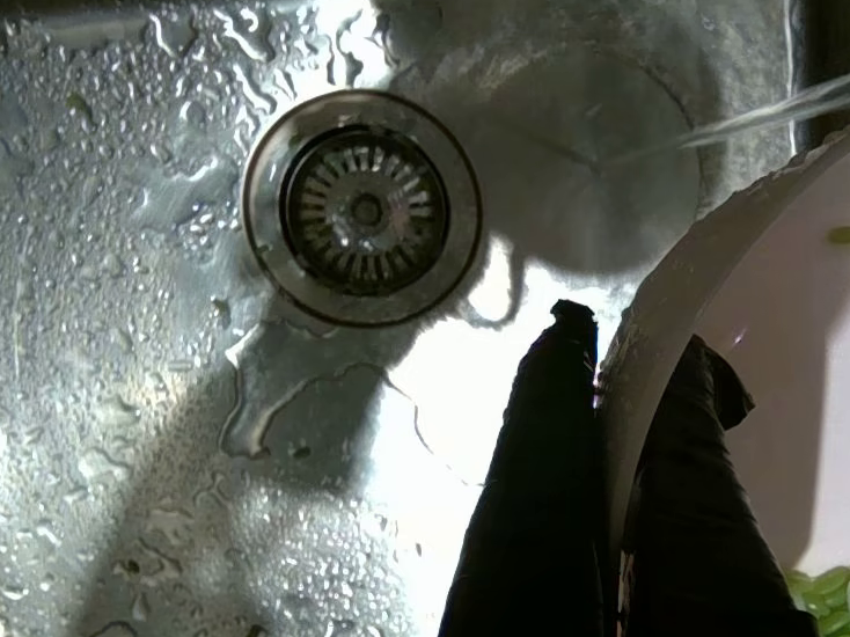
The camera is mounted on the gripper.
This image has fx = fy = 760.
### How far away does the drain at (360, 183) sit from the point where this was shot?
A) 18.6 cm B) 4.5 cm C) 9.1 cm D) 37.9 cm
D

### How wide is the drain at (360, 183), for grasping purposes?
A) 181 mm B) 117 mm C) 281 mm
B

